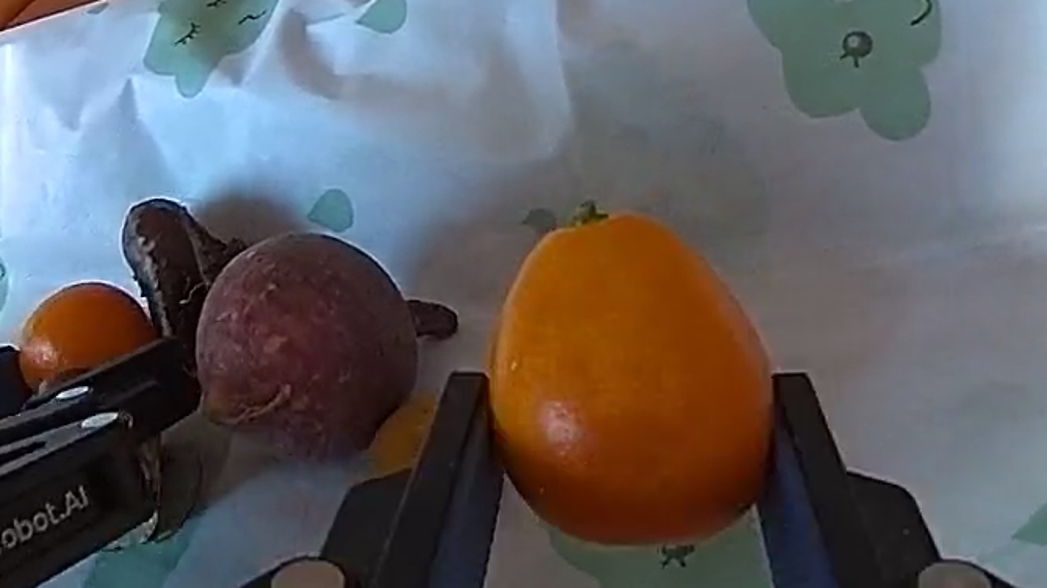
1. How far does the camera sit from the orange @ column 629, row 379?
10.3 cm
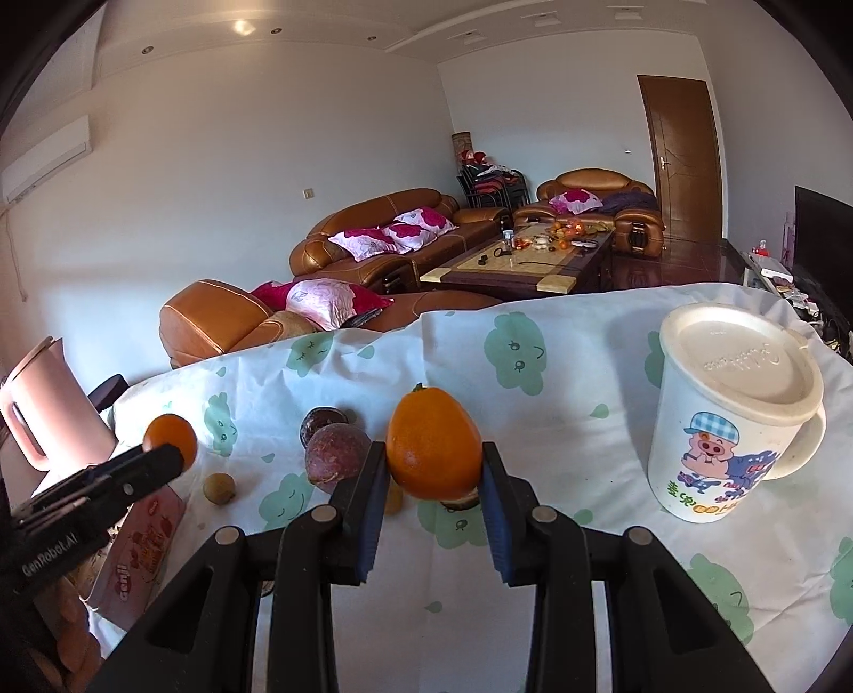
2. How far does the camera sit from the purple fruit @ column 336, row 451?
18.6 cm
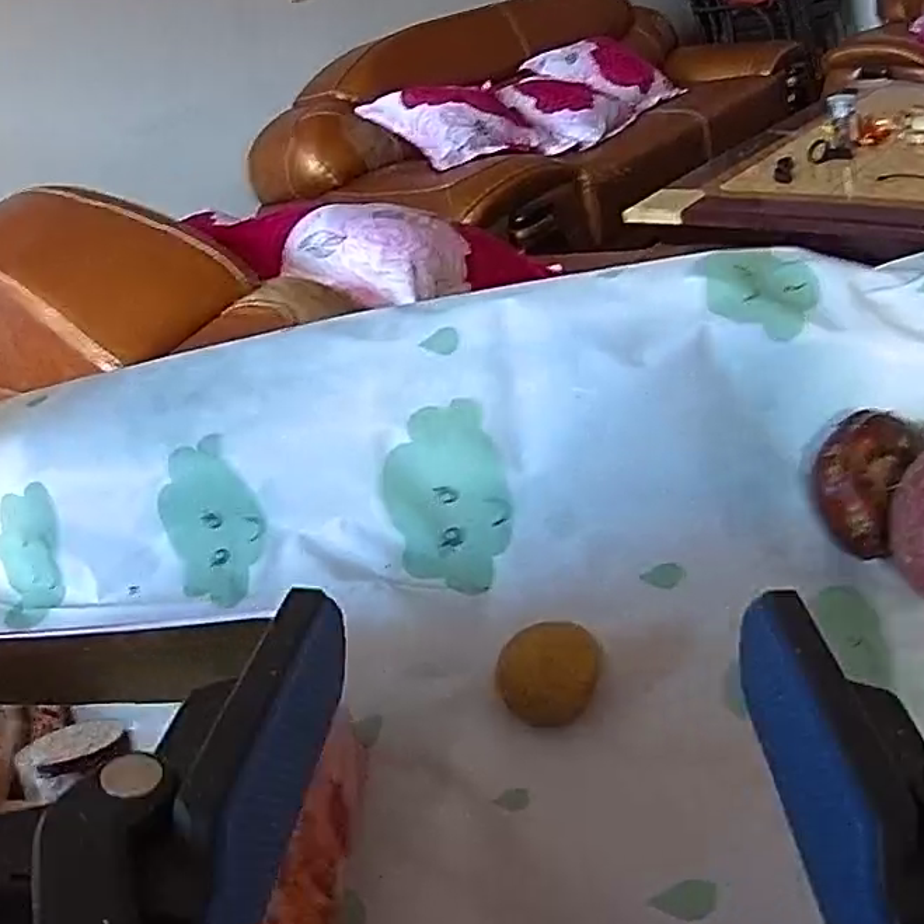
3. How far does the camera sit from the yellow-brown round fruit @ column 546, row 669?
20.5 cm
